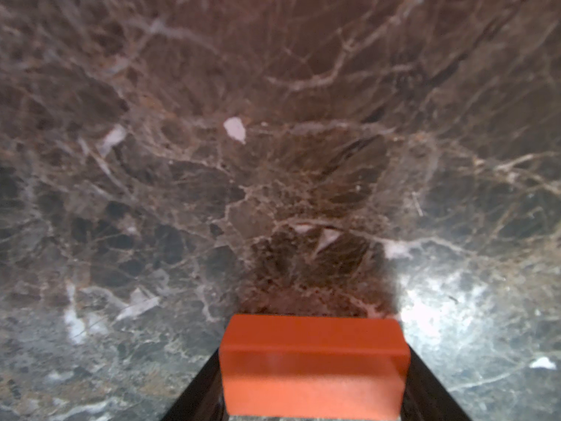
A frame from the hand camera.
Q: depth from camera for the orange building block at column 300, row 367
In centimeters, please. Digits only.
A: 7.8
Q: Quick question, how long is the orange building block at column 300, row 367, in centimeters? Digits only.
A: 5.9
